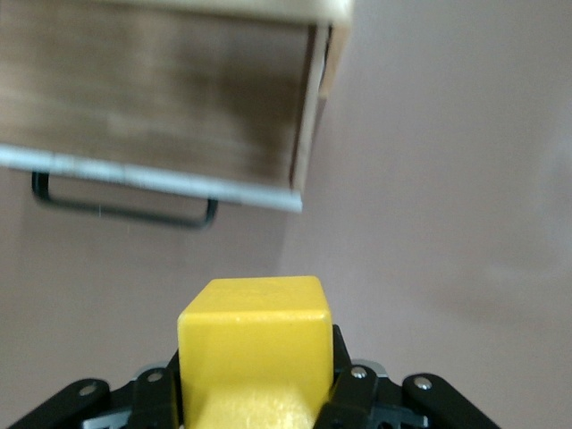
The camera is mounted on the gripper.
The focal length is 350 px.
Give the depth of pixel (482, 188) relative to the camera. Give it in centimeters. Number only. 44.7
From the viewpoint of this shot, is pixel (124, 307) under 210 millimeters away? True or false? false
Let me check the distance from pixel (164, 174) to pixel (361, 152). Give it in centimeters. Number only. 24.5
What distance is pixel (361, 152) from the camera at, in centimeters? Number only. 44.5
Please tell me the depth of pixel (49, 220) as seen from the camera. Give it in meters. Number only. 0.451
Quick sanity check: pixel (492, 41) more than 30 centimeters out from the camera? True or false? true
